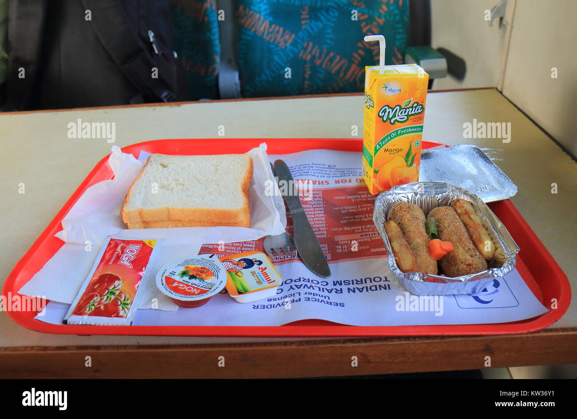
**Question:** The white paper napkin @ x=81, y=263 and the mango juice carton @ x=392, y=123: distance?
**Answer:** about 28.1 cm

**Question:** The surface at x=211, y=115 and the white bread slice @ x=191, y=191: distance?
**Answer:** about 21.1 cm

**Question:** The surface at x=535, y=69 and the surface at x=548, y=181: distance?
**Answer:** about 16.1 cm

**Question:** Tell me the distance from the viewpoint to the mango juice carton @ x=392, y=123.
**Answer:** about 52.8 cm

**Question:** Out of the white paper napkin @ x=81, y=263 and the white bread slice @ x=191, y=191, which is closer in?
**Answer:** the white paper napkin

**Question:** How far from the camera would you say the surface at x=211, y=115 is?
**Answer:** about 76.3 cm

